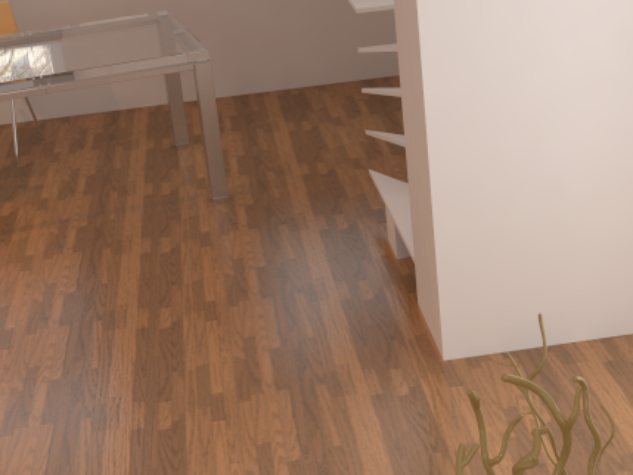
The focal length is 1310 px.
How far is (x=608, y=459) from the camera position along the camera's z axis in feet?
12.7

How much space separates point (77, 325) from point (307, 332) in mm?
949

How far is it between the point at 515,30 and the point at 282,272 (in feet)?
5.61

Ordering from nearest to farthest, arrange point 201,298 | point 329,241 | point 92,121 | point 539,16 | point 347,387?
point 539,16, point 347,387, point 201,298, point 329,241, point 92,121

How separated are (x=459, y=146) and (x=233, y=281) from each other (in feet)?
4.84

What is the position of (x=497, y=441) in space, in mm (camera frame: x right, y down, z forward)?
(560, 630, 4038)

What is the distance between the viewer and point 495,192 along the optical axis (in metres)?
4.37

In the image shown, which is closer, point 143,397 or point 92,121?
point 143,397

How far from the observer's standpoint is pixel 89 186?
6.80 m

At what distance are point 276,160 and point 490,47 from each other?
2818 mm

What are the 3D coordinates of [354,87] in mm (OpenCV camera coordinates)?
(239, -930, 8107)

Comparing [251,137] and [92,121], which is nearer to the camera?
[251,137]

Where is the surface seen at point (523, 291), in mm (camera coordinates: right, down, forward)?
(714, 186, 4514)

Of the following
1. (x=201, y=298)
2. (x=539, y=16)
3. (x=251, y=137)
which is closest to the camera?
(x=539, y=16)

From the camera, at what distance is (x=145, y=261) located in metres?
5.74

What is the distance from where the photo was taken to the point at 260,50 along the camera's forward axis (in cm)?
813

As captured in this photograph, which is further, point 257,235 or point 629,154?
point 257,235

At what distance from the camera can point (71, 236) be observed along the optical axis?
6.12 metres

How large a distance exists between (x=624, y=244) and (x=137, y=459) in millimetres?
1794

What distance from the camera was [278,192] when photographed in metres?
6.42

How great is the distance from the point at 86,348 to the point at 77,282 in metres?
0.68

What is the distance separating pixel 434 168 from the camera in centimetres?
432

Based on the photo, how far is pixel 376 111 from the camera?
7566 millimetres
